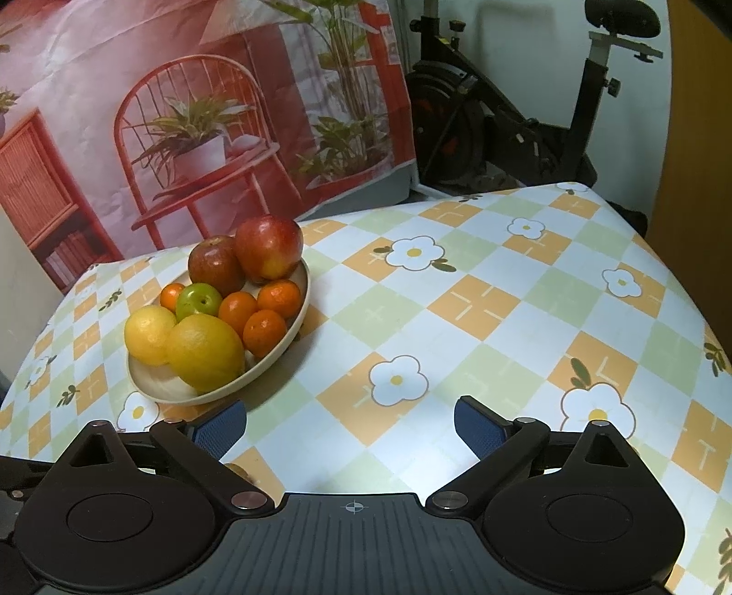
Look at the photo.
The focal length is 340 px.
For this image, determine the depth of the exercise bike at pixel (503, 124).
780 mm.
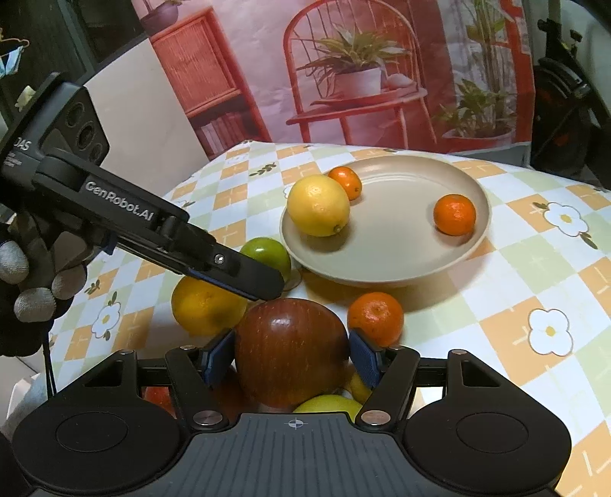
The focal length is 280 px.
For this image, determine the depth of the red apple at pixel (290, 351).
118 mm.
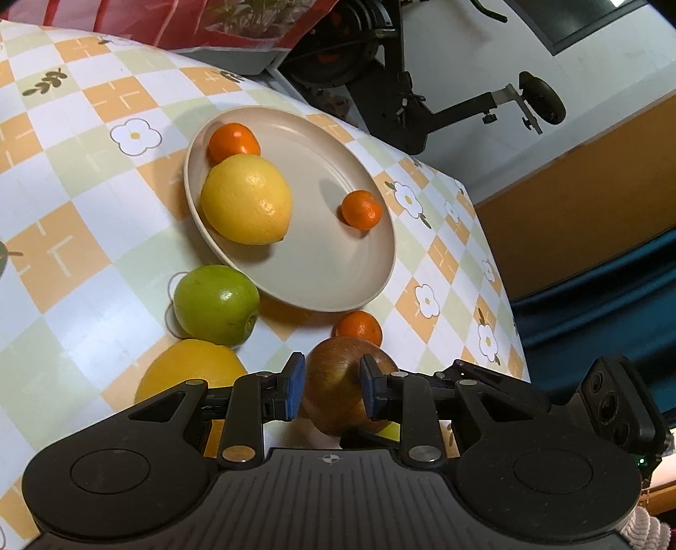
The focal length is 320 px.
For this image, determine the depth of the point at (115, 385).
134 mm.
